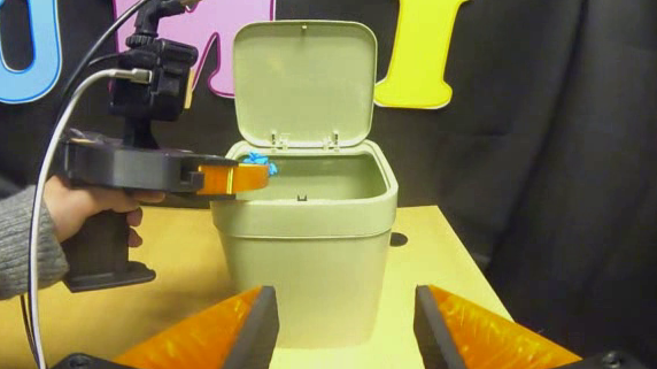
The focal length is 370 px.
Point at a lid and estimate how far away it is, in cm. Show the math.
Pixel: (302, 59)
Edge pixels: (234, 83), (373, 83)
Apparent span = 373 - 234 = 139 px
True span ≈ 18.8 cm
Depth = focal length · true span / apparent span = 370 · 18.8 / 139 = 50.0 cm
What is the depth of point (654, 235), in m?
0.50
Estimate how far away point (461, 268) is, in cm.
60.7
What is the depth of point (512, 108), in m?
0.71
